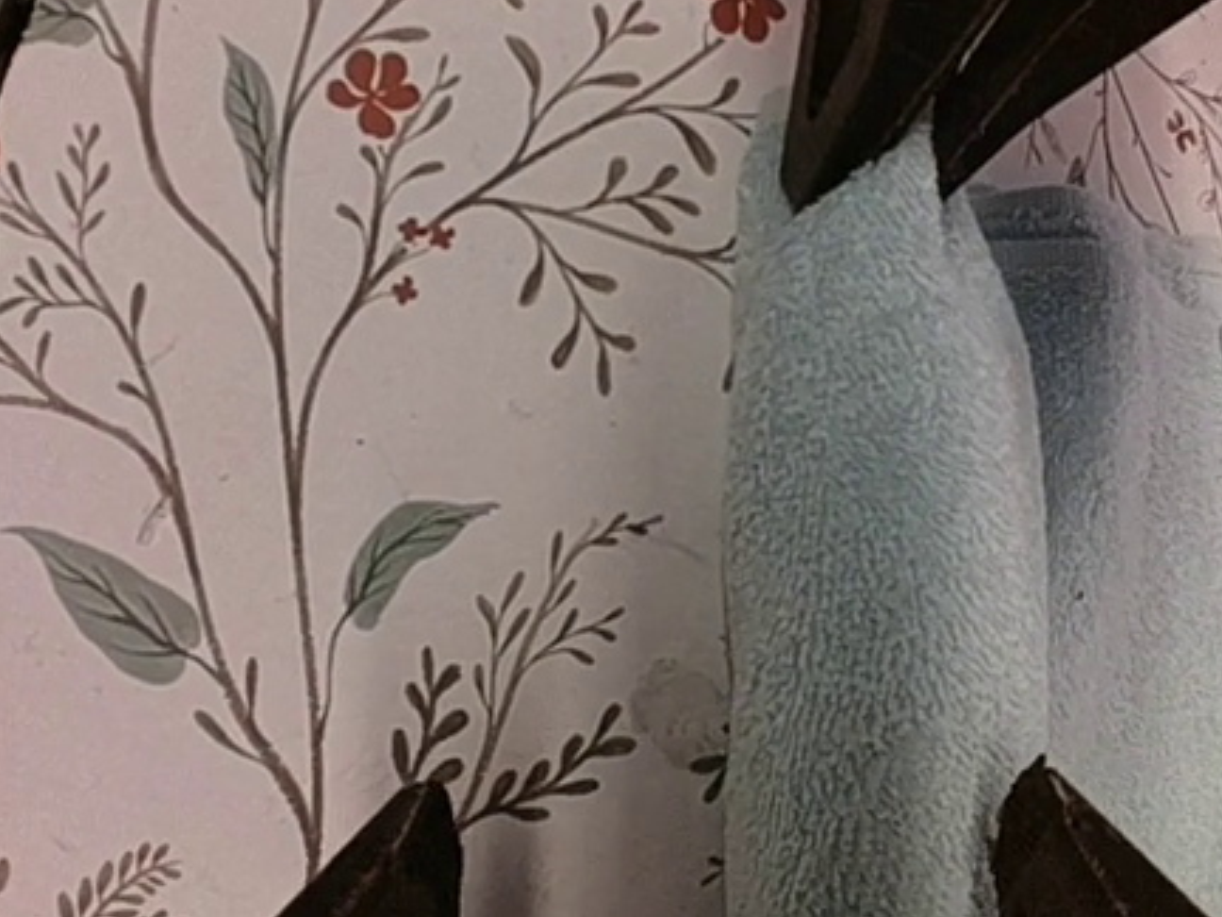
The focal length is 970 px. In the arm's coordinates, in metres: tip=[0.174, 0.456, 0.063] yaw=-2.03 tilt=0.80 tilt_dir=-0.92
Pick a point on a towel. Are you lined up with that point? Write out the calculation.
Towel: pixel (1180, 714)
Spot straight below the gripper: (583, 749)
Offset right in the image: about 0.132 m
Offset up in the image: about -0.010 m (as if seen from straight overhead; perspective puts the point's pixel above the landing spot)
Image right, in the arm's axes = (cos(yaw), sin(yaw)) = (cos(-2.03), sin(-2.03)) = (-0.443, -0.896)
Image up, in the arm's axes = (-sin(yaw), cos(yaw)) = (0.896, -0.443)
Move = offset right * image right + offset up * image up = 0.132 * (-0.443, -0.896) + (-0.010) * (0.896, -0.443) = (-0.067, -0.114) m
Goal = tip + move = (0.174, 0.456) + (-0.067, -0.114) = (0.107, 0.342) m
Distance to move = sqrt((-0.067)^2 + (-0.114)^2) = 0.132 m
Lined up (within 0.02 m)? 0.132 >= 0.02, so no
